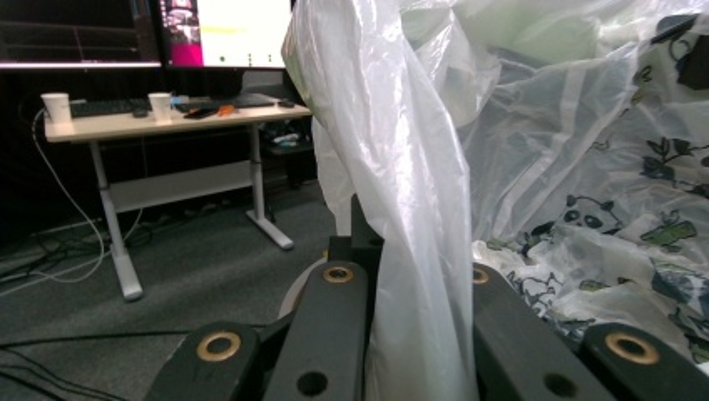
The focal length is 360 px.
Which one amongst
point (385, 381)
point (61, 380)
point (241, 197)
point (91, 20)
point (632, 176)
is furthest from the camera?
point (241, 197)

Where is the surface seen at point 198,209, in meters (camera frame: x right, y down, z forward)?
(-1.000, 0.056, 2.319)

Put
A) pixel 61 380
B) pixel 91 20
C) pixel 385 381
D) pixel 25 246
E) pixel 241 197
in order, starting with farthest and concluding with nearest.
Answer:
pixel 241 197 > pixel 25 246 > pixel 91 20 > pixel 61 380 > pixel 385 381

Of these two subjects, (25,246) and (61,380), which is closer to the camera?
(61,380)

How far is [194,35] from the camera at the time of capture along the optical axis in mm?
1663

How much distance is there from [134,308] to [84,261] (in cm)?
51.6

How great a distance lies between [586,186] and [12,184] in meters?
2.143

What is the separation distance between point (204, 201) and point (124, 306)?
0.953m

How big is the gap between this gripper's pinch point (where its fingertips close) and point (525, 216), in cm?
14.7

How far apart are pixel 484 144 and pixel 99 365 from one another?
4.976 ft

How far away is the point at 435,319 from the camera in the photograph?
6.7cm

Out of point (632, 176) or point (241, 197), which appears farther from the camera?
point (241, 197)

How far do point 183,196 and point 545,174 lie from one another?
6.563ft

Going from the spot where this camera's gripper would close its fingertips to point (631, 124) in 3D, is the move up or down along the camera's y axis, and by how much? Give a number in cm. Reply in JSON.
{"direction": "up", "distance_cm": 4.7}

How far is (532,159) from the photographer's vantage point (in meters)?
0.226

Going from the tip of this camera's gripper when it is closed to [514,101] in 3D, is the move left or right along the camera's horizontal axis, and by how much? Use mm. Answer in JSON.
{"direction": "right", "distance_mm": 89}

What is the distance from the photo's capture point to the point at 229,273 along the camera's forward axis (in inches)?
69.61

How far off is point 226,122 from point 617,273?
58.82 inches

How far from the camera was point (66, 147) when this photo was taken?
158.9 cm

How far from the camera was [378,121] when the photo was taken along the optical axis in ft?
0.266

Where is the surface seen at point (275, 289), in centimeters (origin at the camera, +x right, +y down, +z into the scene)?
(-36.4, 40.9, 166.6)

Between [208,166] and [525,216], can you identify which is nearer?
[525,216]

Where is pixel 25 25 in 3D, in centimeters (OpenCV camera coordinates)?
(-119.3, -63.7, 131.3)

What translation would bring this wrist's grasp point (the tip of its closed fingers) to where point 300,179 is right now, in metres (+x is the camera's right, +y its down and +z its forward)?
(-0.417, -0.162, 2.622)

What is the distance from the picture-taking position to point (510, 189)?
0.227 metres

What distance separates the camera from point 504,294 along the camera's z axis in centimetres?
7.1

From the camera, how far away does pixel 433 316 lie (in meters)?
0.067
